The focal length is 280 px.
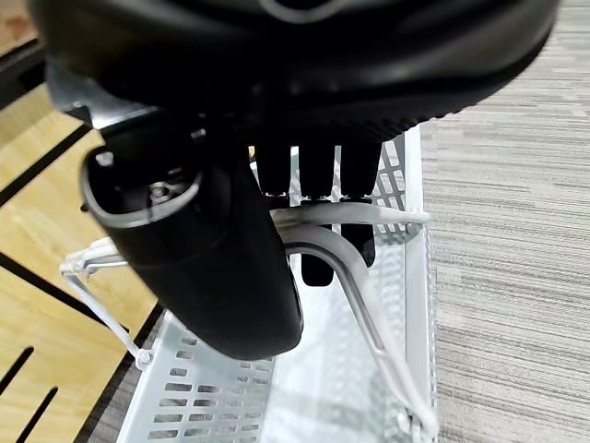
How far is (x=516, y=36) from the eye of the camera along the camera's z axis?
0.049m

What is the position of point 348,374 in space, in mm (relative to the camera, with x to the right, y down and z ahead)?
(63, 169, 325)

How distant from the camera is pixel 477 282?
2.151 feet

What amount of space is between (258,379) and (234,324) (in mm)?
307

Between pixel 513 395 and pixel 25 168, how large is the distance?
0.878 meters

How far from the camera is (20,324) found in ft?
1.285

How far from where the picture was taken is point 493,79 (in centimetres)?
5.6

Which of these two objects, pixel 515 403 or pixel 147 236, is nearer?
pixel 147 236

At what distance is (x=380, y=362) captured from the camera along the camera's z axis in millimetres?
102

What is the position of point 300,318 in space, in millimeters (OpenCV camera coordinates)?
(2, 27, 85)

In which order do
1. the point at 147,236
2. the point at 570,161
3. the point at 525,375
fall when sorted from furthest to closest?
the point at 570,161
the point at 525,375
the point at 147,236

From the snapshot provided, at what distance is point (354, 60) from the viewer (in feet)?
0.166

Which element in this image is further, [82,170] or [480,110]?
[480,110]

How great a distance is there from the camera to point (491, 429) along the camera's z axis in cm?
48.3

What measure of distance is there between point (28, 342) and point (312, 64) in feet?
1.853

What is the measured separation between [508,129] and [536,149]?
0.128 metres

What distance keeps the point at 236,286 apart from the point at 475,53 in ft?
0.212

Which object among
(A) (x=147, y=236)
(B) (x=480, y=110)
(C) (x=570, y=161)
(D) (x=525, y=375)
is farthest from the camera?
(B) (x=480, y=110)

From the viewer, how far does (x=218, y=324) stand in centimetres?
6.8

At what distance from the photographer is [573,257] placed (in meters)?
0.649

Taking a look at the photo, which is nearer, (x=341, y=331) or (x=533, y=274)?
(x=341, y=331)

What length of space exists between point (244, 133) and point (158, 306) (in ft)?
2.337

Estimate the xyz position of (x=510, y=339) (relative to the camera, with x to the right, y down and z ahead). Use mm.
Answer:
(442, 224, 568)
